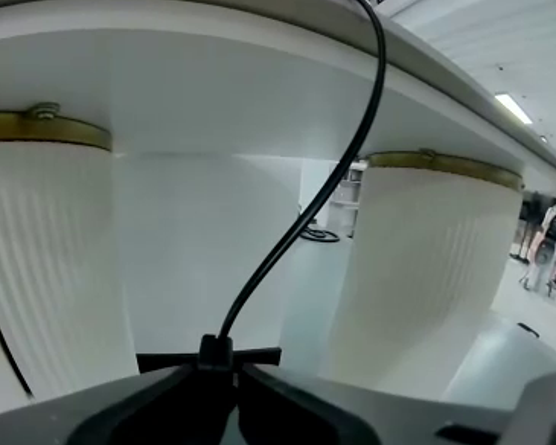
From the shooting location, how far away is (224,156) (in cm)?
58.8

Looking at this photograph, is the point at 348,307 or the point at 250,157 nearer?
the point at 348,307

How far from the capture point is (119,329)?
242 millimetres

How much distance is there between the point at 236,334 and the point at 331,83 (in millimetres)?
757

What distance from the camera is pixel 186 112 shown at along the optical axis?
0.627 ft

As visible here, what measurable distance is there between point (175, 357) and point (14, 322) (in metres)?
0.672

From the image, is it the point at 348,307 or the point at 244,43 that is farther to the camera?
the point at 348,307

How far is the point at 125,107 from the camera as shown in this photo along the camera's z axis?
15.2cm

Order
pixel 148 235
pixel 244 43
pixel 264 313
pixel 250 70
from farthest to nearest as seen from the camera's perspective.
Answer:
pixel 264 313, pixel 148 235, pixel 250 70, pixel 244 43

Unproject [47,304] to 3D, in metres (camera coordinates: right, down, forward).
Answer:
(-0.191, 0.066, 0.123)

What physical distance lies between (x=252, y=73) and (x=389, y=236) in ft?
1.049

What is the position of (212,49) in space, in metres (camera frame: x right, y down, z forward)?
(-0.024, -0.077, 0.088)

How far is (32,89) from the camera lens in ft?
0.249

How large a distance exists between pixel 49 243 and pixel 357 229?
44.7cm

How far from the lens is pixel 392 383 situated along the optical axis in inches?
13.73

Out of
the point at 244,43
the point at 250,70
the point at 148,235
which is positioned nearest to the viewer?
the point at 244,43

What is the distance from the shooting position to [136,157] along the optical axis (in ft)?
1.635

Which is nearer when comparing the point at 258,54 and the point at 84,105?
the point at 258,54

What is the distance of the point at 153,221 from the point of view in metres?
0.542

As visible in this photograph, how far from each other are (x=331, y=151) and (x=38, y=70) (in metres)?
0.443

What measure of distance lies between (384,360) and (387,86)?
0.403m

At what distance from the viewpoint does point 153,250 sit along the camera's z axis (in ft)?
1.816

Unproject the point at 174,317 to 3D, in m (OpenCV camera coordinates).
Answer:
(-0.307, 0.292, 0.611)
